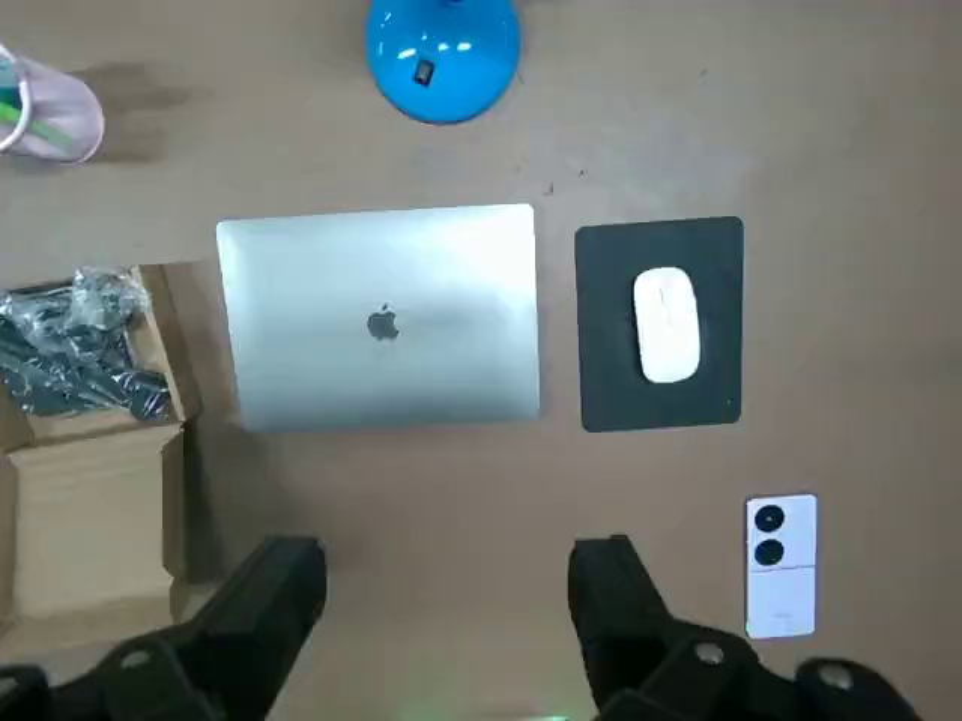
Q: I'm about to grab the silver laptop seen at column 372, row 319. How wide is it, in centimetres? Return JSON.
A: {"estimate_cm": 21.1}
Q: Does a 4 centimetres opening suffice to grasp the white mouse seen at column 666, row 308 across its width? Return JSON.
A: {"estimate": false}
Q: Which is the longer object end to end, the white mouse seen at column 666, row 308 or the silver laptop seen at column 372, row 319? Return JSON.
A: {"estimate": "silver laptop"}
